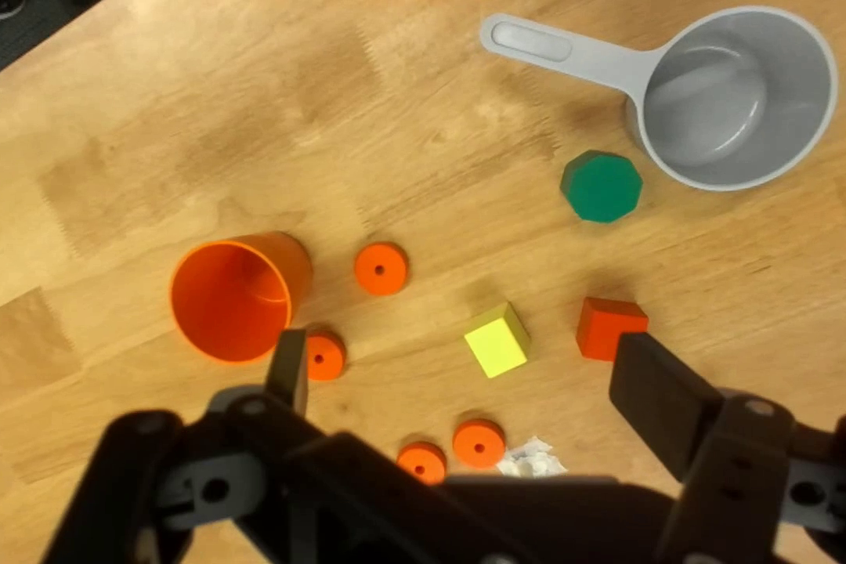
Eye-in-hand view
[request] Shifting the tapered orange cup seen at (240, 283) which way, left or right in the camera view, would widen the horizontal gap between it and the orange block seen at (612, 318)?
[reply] Left
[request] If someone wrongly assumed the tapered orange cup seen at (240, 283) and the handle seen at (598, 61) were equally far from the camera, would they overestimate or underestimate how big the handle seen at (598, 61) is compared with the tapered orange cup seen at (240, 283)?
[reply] Overestimate
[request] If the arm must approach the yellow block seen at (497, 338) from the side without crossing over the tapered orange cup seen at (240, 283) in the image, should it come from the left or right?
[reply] Right
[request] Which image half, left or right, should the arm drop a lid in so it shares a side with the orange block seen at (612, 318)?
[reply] Right
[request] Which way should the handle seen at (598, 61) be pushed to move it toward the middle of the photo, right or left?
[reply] Left
